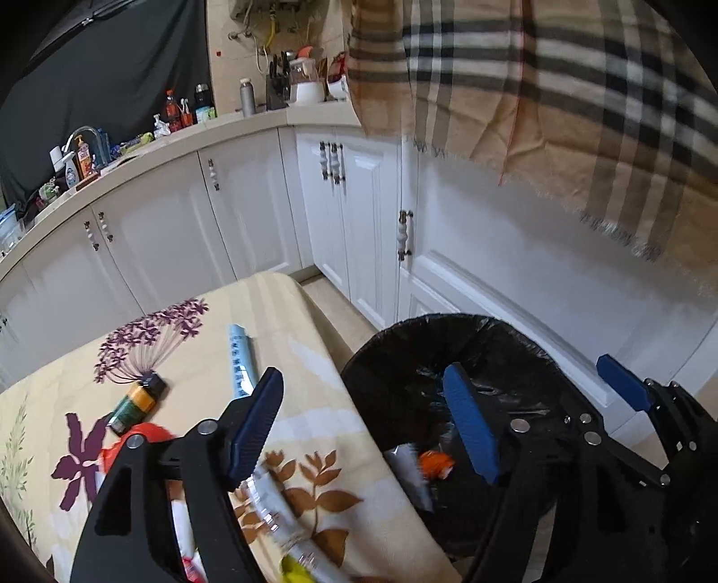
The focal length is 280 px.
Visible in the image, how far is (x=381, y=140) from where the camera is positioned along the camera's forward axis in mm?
509

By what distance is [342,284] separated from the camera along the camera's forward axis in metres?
1.04

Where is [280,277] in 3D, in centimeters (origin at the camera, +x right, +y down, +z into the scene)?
(-9.0, -2.5, 29.0)

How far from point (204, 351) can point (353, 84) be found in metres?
0.42

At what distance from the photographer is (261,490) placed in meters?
0.12

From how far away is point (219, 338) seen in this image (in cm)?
22.9

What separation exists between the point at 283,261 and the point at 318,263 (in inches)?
6.05

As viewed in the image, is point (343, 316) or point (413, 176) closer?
point (413, 176)

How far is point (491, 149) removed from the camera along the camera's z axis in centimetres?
25.7

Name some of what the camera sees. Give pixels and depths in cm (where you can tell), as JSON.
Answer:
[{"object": "pale blue tube", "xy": [240, 359], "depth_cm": 19.2}, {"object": "white wrapper", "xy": [411, 471], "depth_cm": 27.9}, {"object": "orange plastic bag", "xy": [434, 464], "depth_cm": 29.3}, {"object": "cluttered counter", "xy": [135, 144]}, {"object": "plaid cloth", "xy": [561, 99]}, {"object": "floral tablecloth", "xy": [314, 341], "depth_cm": 22.1}]

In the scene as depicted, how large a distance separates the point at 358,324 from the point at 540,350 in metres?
0.79

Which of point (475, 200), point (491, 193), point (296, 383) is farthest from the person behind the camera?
point (475, 200)

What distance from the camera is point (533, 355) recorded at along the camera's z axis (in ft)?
0.95

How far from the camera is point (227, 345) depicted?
223 millimetres

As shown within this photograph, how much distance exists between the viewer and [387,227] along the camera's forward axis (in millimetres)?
628

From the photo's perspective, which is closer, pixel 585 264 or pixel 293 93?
pixel 585 264

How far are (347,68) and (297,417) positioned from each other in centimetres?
46.0

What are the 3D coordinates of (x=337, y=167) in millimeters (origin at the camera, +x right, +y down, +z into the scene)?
(-68, -350, 663)
